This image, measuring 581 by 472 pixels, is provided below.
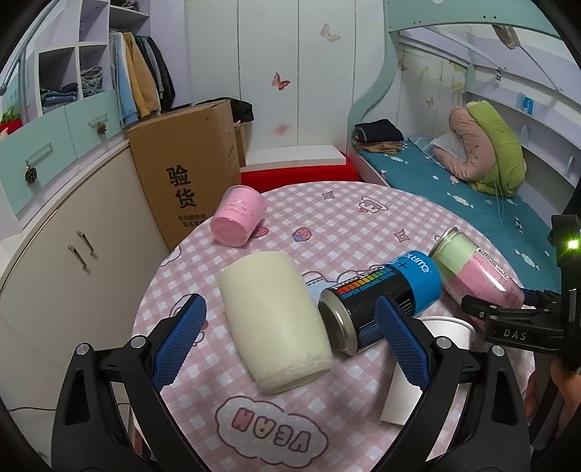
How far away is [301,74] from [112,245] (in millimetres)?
1432

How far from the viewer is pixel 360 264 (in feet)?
0.872

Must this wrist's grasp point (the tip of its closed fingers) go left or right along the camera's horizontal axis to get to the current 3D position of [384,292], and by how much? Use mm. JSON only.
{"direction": "right", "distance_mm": 74}

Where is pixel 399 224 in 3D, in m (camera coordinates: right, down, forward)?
(0.172, -0.015, 0.323)

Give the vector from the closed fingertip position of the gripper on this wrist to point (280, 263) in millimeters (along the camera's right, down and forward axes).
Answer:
(-8, -11, 48)

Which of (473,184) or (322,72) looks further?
(322,72)

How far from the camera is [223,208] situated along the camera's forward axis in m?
0.279

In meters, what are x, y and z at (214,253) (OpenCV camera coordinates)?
(-0.103, 0.027, 0.292)

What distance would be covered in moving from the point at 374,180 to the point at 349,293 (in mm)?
1155

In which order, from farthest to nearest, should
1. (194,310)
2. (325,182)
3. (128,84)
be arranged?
(128,84) → (325,182) → (194,310)

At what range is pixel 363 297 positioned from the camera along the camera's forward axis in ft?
0.518

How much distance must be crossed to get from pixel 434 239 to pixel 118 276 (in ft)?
3.223

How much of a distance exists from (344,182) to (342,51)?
4.321ft

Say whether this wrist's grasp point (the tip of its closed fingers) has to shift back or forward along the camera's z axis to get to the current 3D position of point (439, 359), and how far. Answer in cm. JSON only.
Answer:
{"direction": "back", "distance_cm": 7.3}

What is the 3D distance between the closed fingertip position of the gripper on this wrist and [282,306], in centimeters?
2.6

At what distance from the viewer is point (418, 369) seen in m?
0.062

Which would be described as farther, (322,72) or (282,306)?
(322,72)

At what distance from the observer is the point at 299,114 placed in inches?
54.29

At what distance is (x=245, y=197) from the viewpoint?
0.292 meters

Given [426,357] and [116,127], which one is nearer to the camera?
[426,357]

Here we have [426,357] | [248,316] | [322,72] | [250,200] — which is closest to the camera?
[426,357]

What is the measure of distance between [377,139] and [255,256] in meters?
1.381

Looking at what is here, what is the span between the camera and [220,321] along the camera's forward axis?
8.38 inches

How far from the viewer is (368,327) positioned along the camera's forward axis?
14.8cm

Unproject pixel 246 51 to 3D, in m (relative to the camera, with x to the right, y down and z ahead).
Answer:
(-0.285, -1.161, 1.050)

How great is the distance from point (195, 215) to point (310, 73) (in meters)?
1.146

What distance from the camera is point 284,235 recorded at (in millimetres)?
315
